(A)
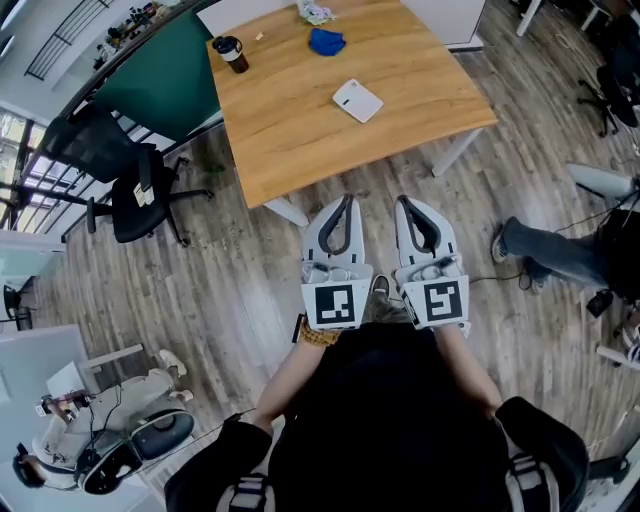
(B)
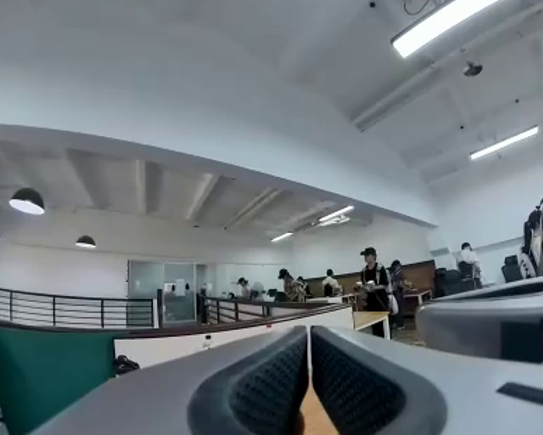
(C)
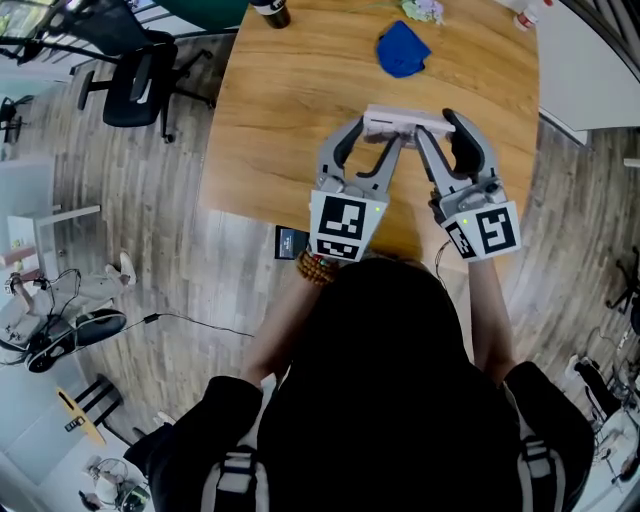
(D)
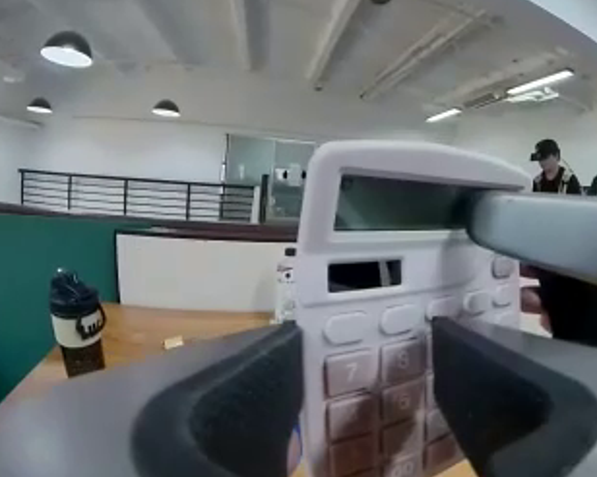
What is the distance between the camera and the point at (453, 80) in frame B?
Depth: 1.88 meters.
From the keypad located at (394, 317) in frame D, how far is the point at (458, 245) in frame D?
About 0.04 meters apart.
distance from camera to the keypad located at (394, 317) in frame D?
0.10 meters from the camera.
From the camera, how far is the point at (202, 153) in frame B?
Somewhere near 1.51 meters.
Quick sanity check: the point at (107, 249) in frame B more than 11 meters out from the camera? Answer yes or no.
no
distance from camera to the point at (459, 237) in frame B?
Somewhere near 3.37 meters.
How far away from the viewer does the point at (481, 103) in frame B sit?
Maybe 2.02 meters.
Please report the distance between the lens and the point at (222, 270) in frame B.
That's 5.78 meters.
